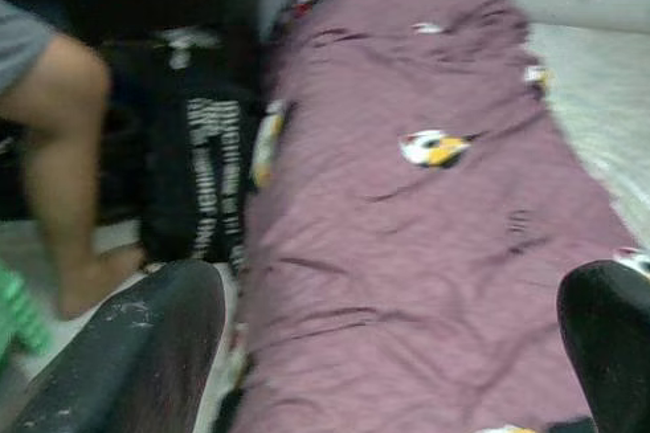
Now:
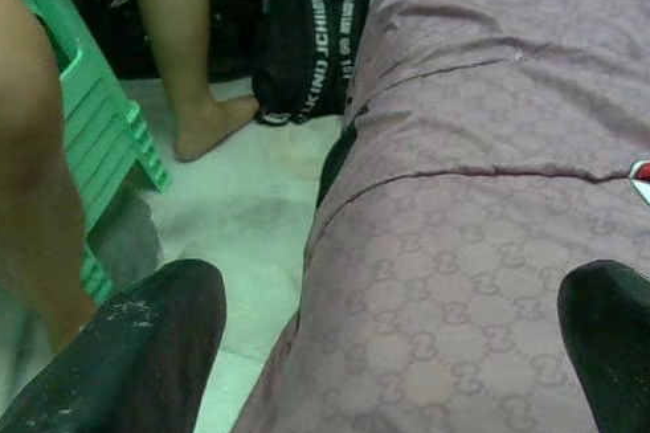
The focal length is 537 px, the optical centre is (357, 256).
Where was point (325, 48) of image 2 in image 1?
[208, 208]
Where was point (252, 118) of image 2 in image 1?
[136, 270]
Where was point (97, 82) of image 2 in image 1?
out of view
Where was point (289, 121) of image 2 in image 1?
hidden
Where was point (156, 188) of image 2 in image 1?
[34, 352]
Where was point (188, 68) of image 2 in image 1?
[73, 239]
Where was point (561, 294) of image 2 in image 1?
on the gripper
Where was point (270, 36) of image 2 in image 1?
[156, 193]
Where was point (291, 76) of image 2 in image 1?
[177, 231]
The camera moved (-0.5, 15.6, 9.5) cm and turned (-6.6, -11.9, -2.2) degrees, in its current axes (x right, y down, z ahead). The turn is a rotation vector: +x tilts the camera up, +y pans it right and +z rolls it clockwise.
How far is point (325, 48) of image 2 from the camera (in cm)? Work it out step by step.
In image 1: (208, 208)
Lens distortion: small
Without the rotation = (208, 208) rotated by (6.6, 11.9, 2.2) degrees = (325, 144)
Shift in y = 144 - 48 = 96 px
Pixels from centre = 144 - 256 = -112 px
Depth = (focal length * move down - pixels from centre * move ahead) / shift = (537 * 15.6 - (-112) * 9.5) / 96 = (8377.2 - (-1064)) / 96 = 9441.2 / 96 = 98.3 cm
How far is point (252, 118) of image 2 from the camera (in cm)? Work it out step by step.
In image 1: (136, 270)
Lens distortion: small
Without the rotation = (136, 270) rotated by (6.6, 11.9, 2.2) degrees = (258, 203)
Shift in y = 203 - 118 = 85 px
Pixels from centre = 203 - 256 = -53 px
Depth = (focal length * move down - pixels from centre * move ahead) / shift = (537 * 15.6 - (-53) * 9.5) / 85 = (8377.2 - (-503.5)) / 85 = 8880.7 / 85 = 104.5 cm
